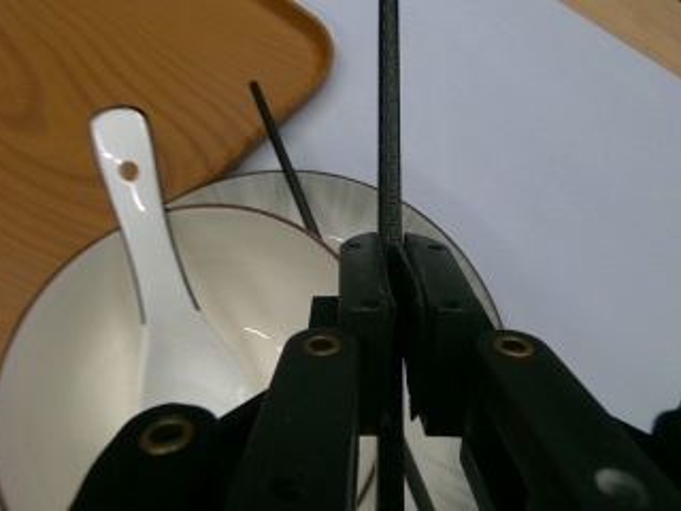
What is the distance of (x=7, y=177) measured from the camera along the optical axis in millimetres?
228

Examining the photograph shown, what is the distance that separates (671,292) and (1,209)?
13.13 inches

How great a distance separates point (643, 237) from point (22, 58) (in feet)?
1.136

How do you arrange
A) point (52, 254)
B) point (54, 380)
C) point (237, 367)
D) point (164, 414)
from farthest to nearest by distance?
point (52, 254) → point (237, 367) → point (54, 380) → point (164, 414)

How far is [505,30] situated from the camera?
0.283 metres

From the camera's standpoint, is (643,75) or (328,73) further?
(643,75)

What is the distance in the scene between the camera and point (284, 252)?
165 millimetres

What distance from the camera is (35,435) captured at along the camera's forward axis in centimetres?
14.0

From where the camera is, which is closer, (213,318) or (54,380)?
(54,380)

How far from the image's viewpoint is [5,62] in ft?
0.817

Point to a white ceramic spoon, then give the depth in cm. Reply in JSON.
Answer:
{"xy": [147, 288], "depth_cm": 15.1}

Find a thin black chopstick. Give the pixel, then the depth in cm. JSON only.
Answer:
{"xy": [286, 160], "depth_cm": 20.3}

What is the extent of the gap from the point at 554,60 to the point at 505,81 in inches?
1.49

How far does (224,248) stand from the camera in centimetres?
16.6

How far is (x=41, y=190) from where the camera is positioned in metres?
0.227

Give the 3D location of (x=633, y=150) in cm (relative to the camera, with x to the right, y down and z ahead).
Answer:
(16.8, -6.0, 26.0)

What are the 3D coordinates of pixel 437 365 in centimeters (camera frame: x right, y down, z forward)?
(1.6, 1.8, 7.7)

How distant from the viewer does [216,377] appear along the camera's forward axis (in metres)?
0.172

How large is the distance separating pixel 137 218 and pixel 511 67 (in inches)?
9.19
